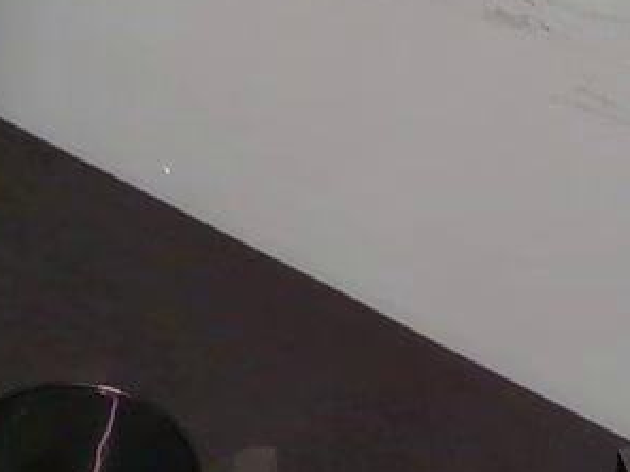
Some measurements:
Query: How far back from the lens is the spot at pixel (67, 354)? Measure in m. Format: JSON
Result: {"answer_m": 0.353}
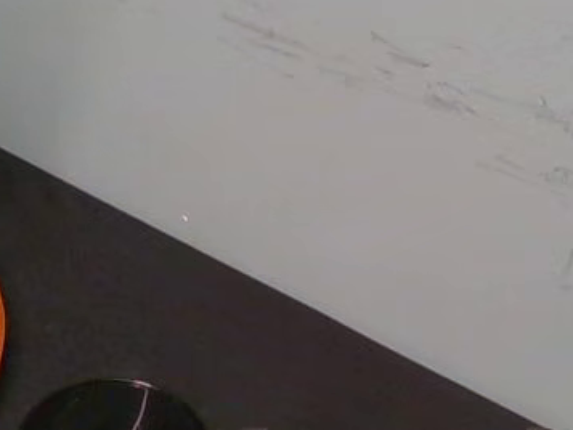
Query: How far back from the lens is the spot at pixel (517, 215)? Measure in m. Format: JSON
Result: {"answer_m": 0.381}
